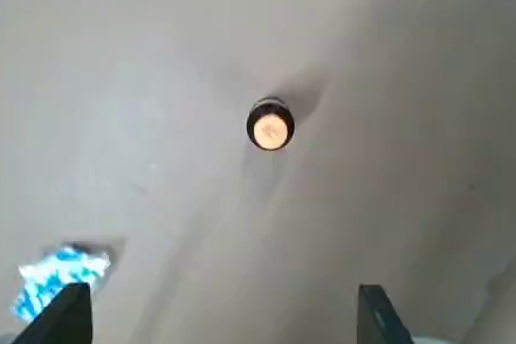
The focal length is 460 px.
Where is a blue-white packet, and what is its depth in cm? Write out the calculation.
Pixel: (70, 263)
Opposite edges: (17, 297), (110, 253)
Size in pixels = sqrt((110 - 17)^2 + (297 - 253)^2) = 103 px
Physical size ≈ 12.1 cm
Depth = focal length * physical size / size in pixels = 460 * 12.1 / 103 = 54.0 cm
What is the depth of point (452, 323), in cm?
52.7
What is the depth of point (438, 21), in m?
0.469
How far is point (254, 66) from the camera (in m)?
0.482
